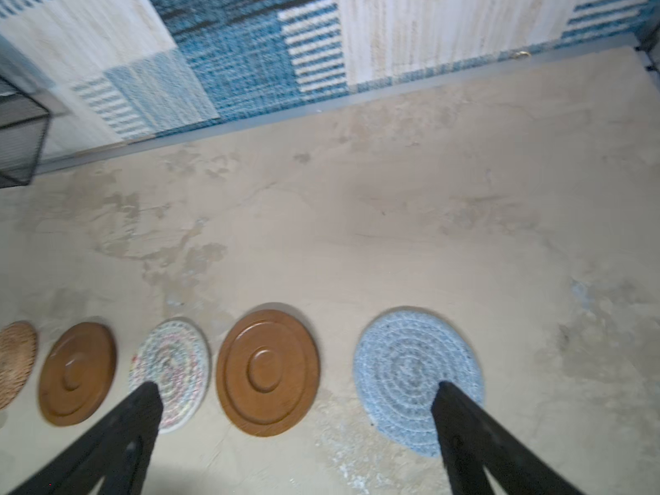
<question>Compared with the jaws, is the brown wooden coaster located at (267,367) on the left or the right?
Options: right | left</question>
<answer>left</answer>
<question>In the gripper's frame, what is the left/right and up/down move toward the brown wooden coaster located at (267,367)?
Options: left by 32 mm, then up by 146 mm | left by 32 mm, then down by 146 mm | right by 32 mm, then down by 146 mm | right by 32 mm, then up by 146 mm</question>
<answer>left by 32 mm, then down by 146 mm</answer>
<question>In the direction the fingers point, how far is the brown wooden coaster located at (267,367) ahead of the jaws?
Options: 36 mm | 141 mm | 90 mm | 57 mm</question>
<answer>141 mm</answer>
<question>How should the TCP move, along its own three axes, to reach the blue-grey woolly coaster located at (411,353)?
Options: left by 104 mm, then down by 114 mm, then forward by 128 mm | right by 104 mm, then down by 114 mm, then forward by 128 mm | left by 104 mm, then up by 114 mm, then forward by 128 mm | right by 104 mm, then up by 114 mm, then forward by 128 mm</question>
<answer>right by 104 mm, then down by 114 mm, then forward by 128 mm</answer>
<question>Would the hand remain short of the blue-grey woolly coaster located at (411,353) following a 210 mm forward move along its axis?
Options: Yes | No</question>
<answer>No</answer>
